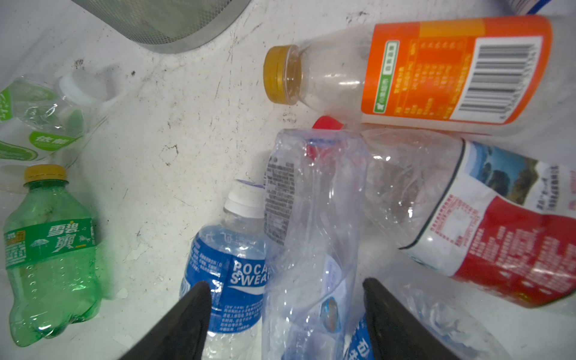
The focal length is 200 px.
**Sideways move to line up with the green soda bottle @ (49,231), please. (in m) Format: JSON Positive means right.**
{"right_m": -0.224}

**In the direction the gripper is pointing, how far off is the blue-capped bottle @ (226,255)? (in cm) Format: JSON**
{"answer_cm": 3.2}

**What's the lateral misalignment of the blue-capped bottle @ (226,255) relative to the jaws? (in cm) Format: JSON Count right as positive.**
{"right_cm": -3.5}

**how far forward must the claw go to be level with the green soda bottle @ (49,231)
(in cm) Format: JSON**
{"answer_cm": 9.0}

